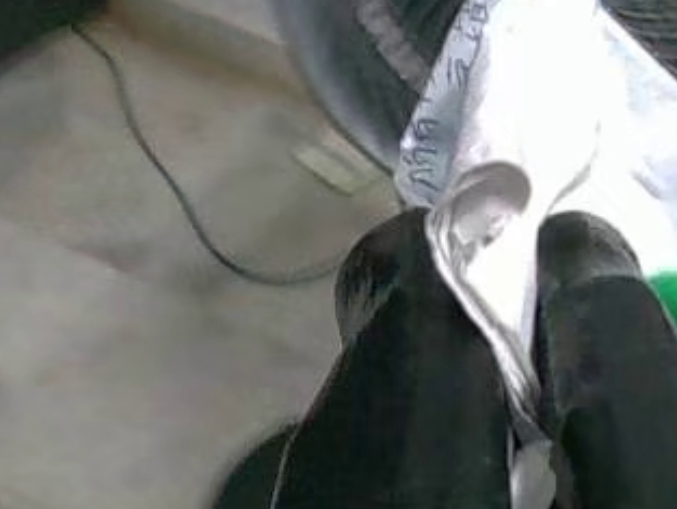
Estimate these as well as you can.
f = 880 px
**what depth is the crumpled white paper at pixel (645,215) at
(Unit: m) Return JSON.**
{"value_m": 0.112}

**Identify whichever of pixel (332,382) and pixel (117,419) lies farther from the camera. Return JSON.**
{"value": "pixel (117,419)"}

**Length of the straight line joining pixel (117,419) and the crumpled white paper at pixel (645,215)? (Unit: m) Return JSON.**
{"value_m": 0.892}

